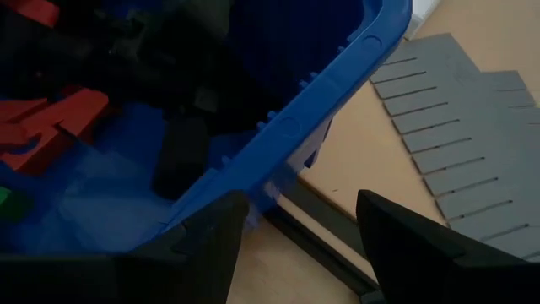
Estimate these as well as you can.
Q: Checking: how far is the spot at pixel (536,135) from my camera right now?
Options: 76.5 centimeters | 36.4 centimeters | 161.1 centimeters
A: 36.4 centimeters
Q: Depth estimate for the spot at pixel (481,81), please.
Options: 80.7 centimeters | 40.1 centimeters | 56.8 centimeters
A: 40.1 centimeters
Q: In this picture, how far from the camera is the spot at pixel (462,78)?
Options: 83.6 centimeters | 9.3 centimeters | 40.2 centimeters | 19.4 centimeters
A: 40.2 centimeters
